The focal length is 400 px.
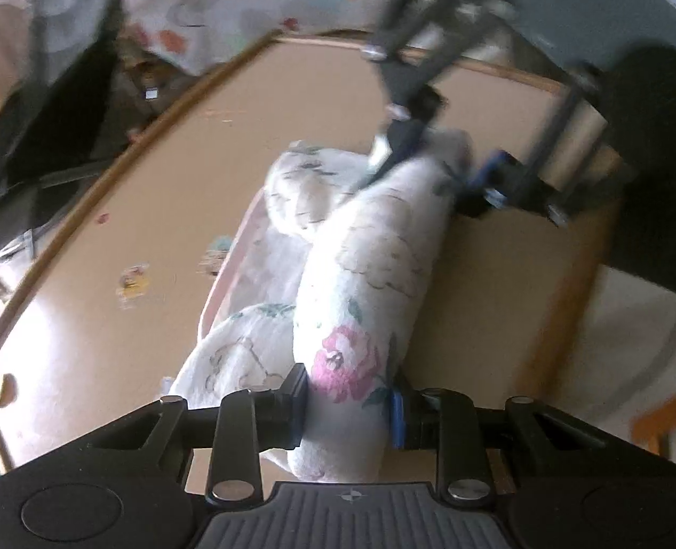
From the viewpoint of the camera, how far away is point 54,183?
59.7 cm

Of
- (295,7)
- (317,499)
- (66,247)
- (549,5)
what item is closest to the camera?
(317,499)

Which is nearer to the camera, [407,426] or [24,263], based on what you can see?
[407,426]

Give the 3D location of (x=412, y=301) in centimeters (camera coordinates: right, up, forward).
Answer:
(2.5, -0.9, 13.3)

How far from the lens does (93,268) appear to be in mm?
283

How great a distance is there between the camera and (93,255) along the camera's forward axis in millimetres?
292

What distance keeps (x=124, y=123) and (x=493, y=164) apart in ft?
4.652

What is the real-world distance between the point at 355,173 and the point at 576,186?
116mm

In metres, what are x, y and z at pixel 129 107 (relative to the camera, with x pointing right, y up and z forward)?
(-0.734, 0.586, 1.186)

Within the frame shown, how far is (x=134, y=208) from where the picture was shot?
0.307 metres

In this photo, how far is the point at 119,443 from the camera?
2.85 inches

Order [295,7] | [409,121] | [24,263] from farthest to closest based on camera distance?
[24,263], [295,7], [409,121]

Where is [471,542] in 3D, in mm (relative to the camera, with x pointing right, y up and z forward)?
(19, -38, 45)

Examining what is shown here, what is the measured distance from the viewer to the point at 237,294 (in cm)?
19.9

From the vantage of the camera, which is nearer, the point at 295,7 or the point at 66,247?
the point at 66,247

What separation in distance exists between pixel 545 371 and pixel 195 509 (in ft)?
0.522

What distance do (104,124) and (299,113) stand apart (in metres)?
0.651

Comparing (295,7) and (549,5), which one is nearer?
(549,5)

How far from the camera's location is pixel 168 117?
35.7 centimetres

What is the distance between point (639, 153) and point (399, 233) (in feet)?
0.292

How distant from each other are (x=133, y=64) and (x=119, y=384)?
121.8 centimetres

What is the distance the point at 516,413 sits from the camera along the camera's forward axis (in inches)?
3.44

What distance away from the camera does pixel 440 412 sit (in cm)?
9.4
